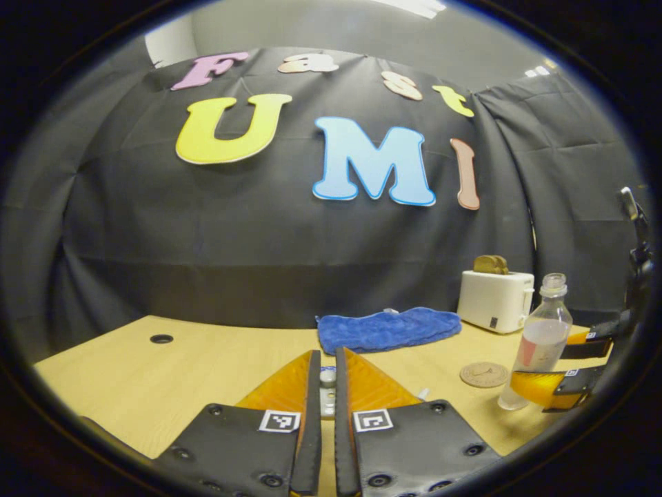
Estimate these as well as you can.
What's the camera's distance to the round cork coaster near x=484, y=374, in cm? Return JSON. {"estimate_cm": 24.6}
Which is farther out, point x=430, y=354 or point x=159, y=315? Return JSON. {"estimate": "point x=159, y=315"}
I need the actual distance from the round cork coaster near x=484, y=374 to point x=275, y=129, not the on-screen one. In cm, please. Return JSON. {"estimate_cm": 83.1}
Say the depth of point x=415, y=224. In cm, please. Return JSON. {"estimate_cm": 63.0}
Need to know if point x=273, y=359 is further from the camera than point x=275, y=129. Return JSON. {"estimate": false}
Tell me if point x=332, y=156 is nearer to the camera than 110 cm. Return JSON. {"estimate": true}
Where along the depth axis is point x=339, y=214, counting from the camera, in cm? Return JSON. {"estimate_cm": 59.4}
